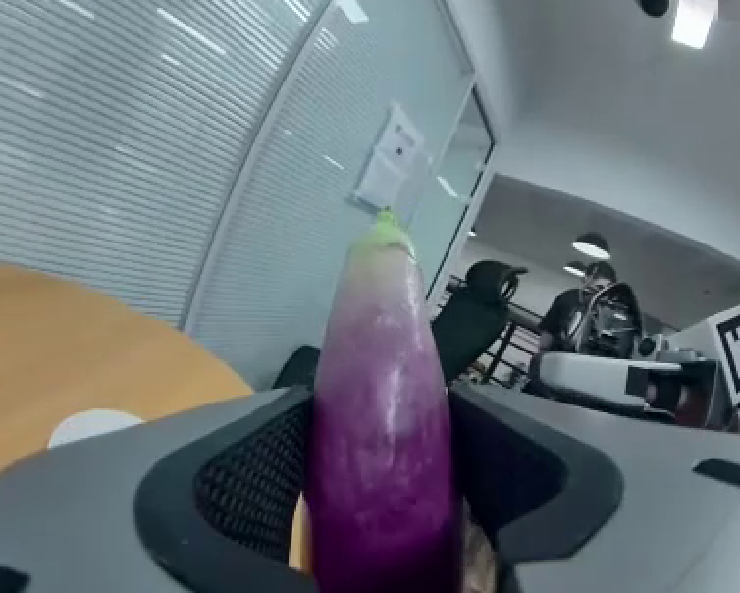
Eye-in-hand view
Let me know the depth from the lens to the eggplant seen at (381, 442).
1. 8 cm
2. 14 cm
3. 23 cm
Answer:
1. 8 cm
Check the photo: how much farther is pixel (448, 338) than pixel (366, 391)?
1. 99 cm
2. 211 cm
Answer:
1. 99 cm
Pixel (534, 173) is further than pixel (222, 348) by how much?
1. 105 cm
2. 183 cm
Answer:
1. 105 cm
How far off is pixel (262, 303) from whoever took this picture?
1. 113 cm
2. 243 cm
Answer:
1. 113 cm
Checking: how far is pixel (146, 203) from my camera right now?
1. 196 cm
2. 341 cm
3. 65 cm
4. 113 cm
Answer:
3. 65 cm
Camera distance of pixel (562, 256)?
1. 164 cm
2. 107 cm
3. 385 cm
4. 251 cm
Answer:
3. 385 cm
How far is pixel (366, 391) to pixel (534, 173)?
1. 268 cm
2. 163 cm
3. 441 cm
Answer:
1. 268 cm
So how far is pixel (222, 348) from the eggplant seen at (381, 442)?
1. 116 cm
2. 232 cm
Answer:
1. 116 cm
